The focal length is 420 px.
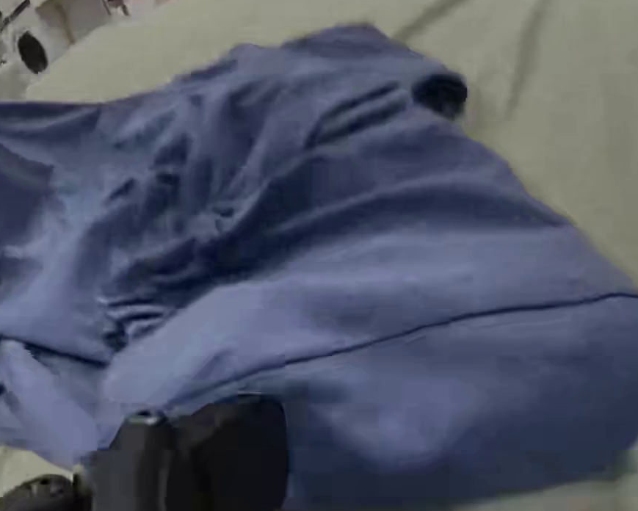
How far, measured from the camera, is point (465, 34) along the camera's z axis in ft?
0.928

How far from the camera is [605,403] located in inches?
3.83

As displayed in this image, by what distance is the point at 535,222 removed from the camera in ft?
0.456

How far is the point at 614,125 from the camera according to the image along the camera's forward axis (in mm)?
171

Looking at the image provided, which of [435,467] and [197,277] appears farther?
[197,277]

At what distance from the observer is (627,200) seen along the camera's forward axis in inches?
5.67

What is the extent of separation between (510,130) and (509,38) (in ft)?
0.394

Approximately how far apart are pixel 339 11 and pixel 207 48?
177 mm

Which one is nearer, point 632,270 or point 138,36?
point 632,270

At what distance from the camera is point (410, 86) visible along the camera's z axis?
0.209m

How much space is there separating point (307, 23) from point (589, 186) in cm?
36.7

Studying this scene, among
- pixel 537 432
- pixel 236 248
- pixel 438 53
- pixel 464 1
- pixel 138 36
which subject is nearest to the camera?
pixel 537 432

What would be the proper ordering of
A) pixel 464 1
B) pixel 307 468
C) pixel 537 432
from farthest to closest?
1. pixel 464 1
2. pixel 307 468
3. pixel 537 432

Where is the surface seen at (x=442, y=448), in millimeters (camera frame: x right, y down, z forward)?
(31, 55, 107)

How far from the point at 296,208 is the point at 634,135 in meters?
0.175

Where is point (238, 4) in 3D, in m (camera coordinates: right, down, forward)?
(-0.162, -0.400, 0.617)

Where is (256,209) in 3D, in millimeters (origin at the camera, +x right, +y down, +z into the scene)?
(-29, -20, 189)

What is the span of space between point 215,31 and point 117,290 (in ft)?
1.487

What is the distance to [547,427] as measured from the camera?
0.102 m

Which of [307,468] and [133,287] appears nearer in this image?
[307,468]

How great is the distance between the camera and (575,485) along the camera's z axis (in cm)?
9.9

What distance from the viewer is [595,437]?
0.098m

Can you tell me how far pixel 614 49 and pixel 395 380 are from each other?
0.267m
